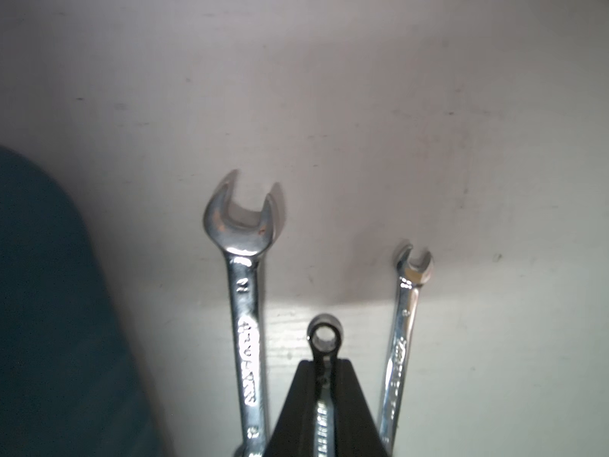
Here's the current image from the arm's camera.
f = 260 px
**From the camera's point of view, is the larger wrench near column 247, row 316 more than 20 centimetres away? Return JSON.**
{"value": false}

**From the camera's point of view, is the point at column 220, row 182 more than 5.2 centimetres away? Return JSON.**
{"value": true}

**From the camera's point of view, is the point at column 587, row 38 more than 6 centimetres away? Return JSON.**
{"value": true}

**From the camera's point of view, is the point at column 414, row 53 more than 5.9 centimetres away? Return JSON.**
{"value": true}

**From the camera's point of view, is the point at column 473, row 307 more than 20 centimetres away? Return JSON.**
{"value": false}

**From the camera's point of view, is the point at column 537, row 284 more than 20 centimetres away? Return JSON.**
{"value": false}

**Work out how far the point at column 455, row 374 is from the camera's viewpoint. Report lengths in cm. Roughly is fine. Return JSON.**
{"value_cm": 12}

